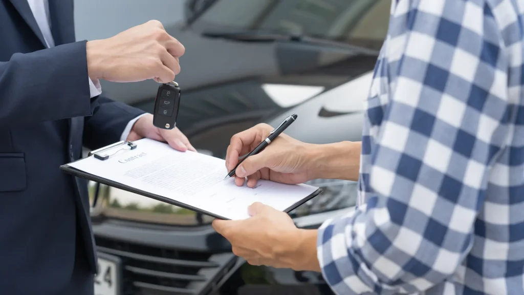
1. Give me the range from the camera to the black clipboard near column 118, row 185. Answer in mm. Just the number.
983
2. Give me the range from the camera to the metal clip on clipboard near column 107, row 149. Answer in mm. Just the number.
1086
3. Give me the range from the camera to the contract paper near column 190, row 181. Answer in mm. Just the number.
1029
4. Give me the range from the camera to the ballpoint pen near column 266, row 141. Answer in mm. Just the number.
1073
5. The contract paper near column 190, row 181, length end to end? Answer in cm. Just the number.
30.2
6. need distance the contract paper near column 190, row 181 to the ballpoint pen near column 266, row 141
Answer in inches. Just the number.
4.6
